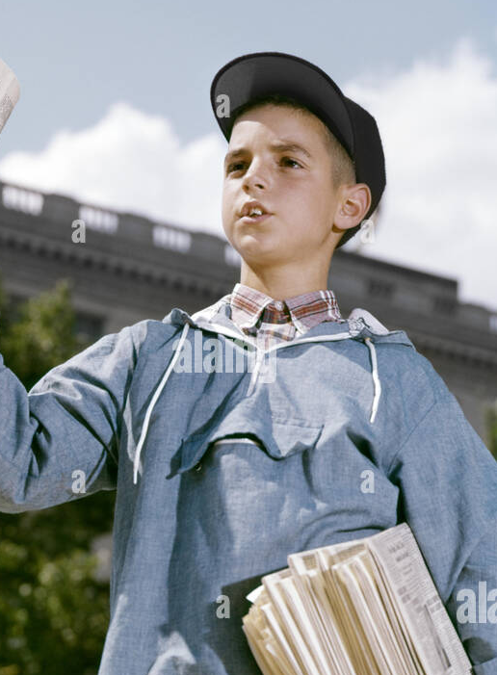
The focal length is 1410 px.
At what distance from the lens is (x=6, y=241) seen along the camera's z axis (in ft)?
100

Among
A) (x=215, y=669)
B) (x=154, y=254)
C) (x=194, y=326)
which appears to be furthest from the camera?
(x=154, y=254)

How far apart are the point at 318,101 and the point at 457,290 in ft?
120

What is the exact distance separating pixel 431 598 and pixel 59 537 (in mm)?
16436

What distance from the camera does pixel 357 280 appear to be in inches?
1457

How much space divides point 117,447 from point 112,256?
29.1 meters

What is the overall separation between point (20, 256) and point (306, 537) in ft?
95.4

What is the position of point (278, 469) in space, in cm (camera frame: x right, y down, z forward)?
(5, 23, 245)

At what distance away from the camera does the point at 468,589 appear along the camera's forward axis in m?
2.50

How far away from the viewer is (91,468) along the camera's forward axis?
253cm

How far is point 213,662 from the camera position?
230cm

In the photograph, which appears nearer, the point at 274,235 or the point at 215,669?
the point at 215,669

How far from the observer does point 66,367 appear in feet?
8.69

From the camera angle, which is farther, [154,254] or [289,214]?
[154,254]

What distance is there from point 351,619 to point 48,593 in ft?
51.0

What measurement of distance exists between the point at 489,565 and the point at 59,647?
15.4 meters

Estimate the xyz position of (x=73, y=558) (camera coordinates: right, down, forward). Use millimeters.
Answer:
(-2213, 2803, 17667)

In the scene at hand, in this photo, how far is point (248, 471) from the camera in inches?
96.3

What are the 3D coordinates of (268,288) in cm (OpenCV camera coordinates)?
(4, -10, 279)

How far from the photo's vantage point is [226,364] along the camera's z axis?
2629mm

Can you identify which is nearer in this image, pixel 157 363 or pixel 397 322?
pixel 157 363

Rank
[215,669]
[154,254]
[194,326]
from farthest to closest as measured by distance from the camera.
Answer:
[154,254]
[194,326]
[215,669]

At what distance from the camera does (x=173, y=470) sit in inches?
97.8
